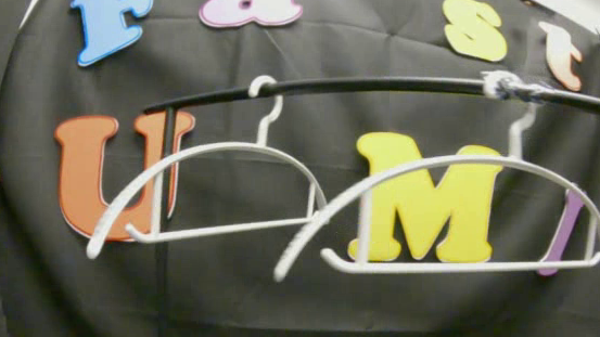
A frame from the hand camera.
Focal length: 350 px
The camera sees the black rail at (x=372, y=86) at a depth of 298 millimeters.
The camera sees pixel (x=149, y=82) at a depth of 639 millimeters.
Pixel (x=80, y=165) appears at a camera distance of 602 millimeters.
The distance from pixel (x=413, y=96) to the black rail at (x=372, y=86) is 433 millimeters.
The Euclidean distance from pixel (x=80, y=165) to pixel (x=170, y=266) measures 300 millimeters.
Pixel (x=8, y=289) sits 547 millimeters from the camera.
